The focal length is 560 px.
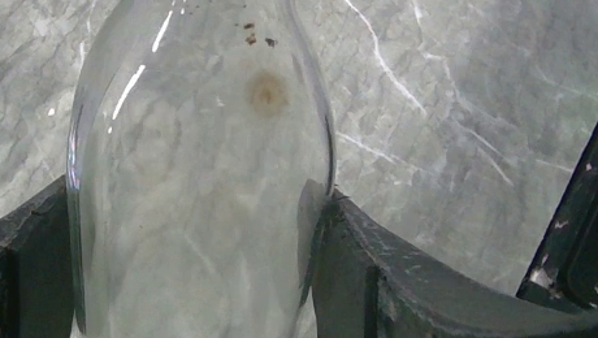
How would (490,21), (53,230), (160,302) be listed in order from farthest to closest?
(490,21) → (160,302) → (53,230)

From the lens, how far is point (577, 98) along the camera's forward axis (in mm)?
321

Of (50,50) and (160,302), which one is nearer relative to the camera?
(160,302)

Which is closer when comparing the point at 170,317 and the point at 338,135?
the point at 170,317

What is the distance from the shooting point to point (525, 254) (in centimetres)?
29.0

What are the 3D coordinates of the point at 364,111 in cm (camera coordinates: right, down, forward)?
(3.4, -3.2, 30.9)

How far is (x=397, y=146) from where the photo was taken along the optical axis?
30.4cm

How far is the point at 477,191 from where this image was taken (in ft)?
0.98

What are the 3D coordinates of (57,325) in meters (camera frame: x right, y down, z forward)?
(-0.047, 0.031, 0.107)

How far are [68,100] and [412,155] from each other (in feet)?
0.62

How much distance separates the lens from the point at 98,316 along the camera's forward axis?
0.13 metres

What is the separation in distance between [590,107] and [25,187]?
30.4 cm

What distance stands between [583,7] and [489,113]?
9.4 cm

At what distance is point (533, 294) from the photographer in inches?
11.17

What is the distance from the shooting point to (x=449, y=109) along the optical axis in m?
0.31

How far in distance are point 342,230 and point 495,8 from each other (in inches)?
10.76

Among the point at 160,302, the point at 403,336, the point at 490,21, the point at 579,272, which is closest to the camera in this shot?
the point at 403,336

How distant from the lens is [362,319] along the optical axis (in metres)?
0.09

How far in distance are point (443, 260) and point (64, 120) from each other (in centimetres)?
21.0

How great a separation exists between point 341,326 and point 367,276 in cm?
2.1

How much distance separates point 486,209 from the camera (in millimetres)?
296

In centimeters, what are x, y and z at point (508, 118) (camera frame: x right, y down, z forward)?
(11.0, -2.7, 31.4)

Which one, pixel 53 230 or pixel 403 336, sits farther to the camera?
pixel 53 230
